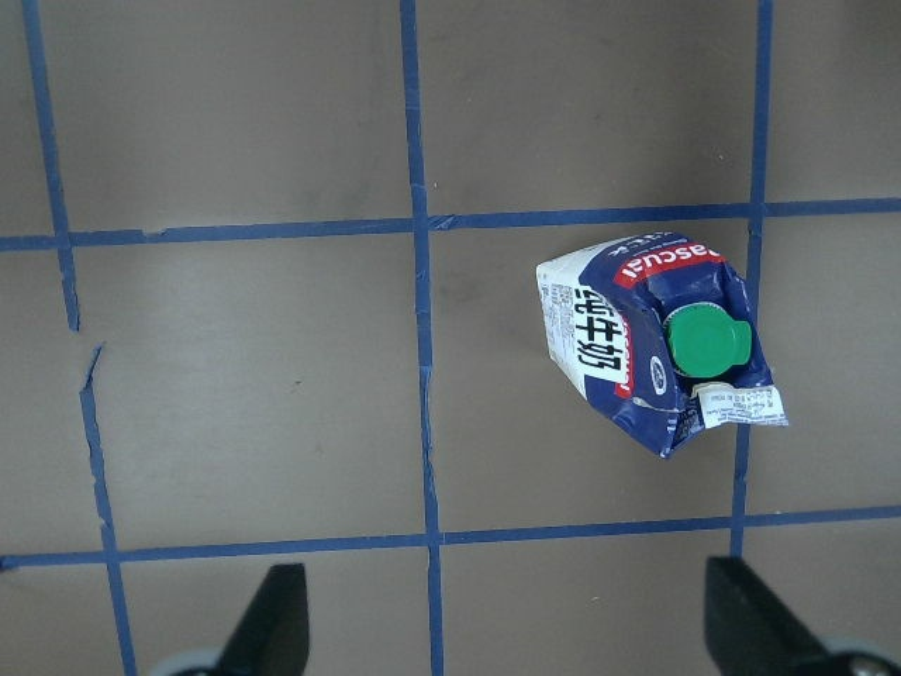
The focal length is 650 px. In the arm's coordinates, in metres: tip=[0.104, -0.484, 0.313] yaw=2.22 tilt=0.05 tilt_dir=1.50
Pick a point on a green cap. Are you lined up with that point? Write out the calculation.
Green cap: pixel (708, 344)
Going straight down, the gripper lands at: (455, 357)
Offset right in the image ≈ 0.102 m
Offset up in the image ≈ 0.035 m
Image right, in the arm's axes = (cos(yaw), sin(yaw)) = (cos(2.22), sin(2.22)) = (-0.605, 0.797)
Image up, in the arm's axes = (-sin(yaw), cos(yaw)) = (-0.797, -0.605)
Move = offset right * image right + offset up * image up = 0.102 * (-0.605, 0.797) + 0.035 * (-0.797, -0.605) = (-0.090, 0.060) m
New position = tip + move = (0.104, -0.484) + (-0.090, 0.060) = (0.014, -0.424) m
Length of the move = sqrt((-0.090)^2 + 0.060^2) = 0.108 m
Lined up (within 0.02 m)? 0.108 >= 0.02, so no
